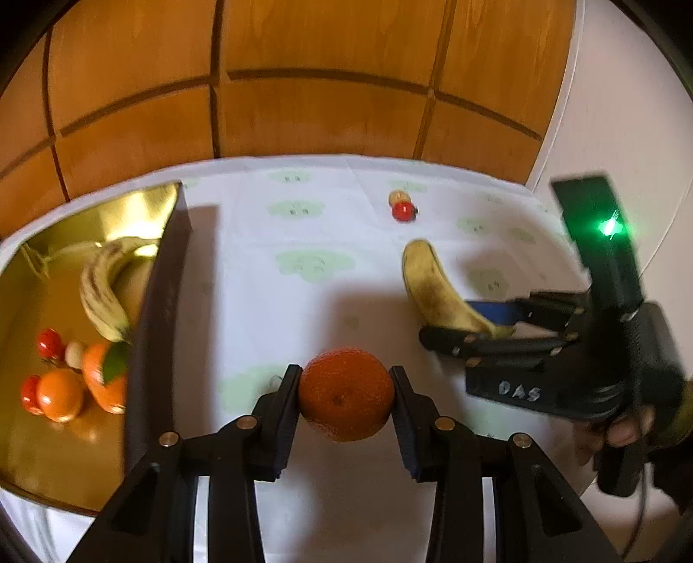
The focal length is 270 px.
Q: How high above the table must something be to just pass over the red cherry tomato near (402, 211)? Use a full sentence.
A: The top of the red cherry tomato near (402, 211) is 0.7 inches above the table.
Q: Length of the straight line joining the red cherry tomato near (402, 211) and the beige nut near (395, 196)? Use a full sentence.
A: Taking depth into account, the red cherry tomato near (402, 211) and the beige nut near (395, 196) are 1.2 inches apart.
